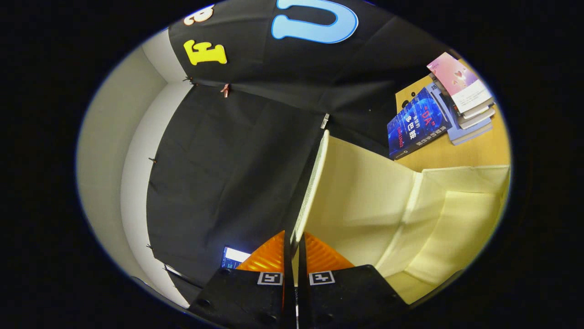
Now determine: the spot at pixel <174, 129> or the spot at pixel <378, 77>, which is farther from the camera?
Answer:
the spot at pixel <174, 129>
quick q: the spot at pixel <239, 71> under 2000 millimetres from the cam?
Answer:
yes
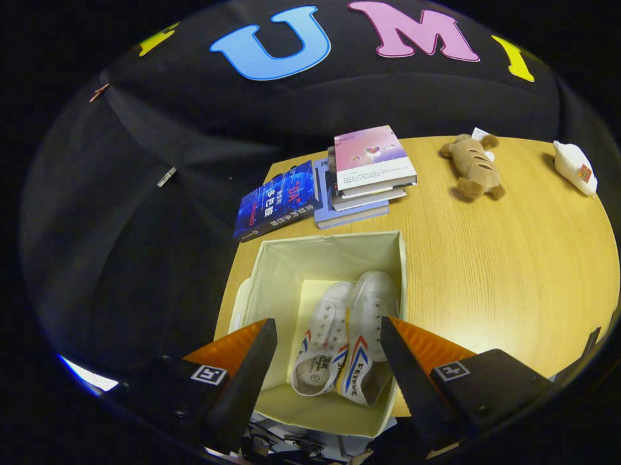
Now determine: the spot at pixel <355, 137> or the spot at pixel <485, 340>, which is farther from the camera?
Answer:
the spot at pixel <355, 137>
quick q: the spot at pixel <311, 172> under 400 millimetres from the cam?
Answer:
no
